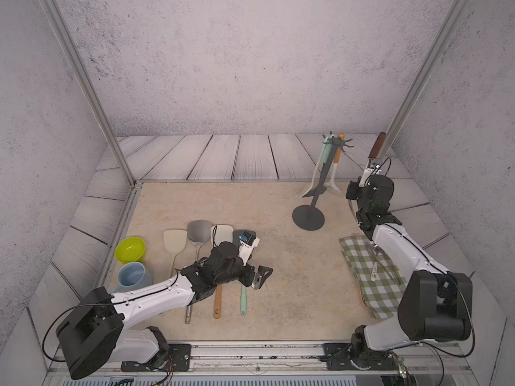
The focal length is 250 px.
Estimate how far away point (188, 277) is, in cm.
59.7
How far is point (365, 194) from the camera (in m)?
0.684
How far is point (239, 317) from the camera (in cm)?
82.6
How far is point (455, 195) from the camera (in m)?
0.770
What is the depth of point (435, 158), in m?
0.845
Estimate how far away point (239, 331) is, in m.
0.802
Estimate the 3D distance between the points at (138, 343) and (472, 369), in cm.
94.1
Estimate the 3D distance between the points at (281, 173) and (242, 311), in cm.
68.5
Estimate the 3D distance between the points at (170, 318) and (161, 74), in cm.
85.0
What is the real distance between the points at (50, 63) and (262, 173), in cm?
89.6
